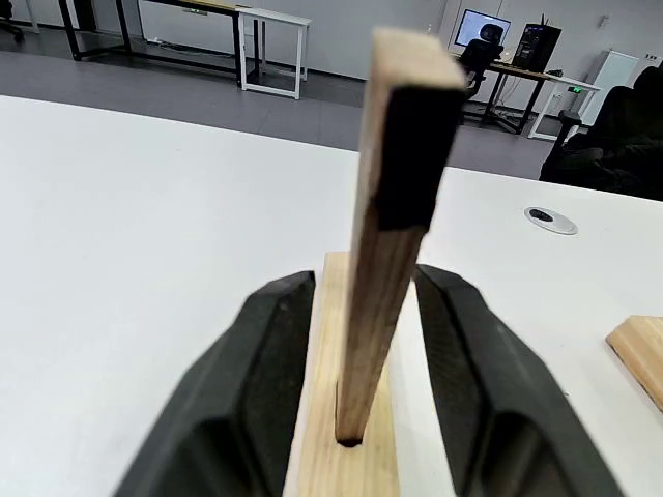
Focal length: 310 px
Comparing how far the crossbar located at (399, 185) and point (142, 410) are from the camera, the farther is point (142, 410).
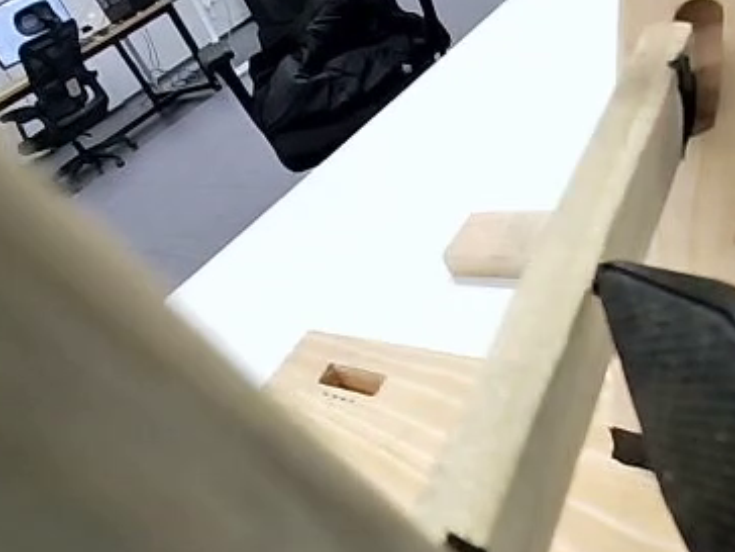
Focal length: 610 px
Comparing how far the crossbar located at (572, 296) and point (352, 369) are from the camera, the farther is point (352, 369).
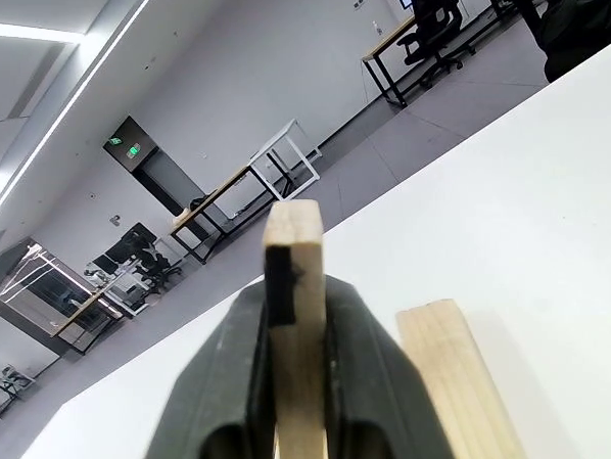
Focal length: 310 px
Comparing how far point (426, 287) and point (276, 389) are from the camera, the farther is point (426, 287).
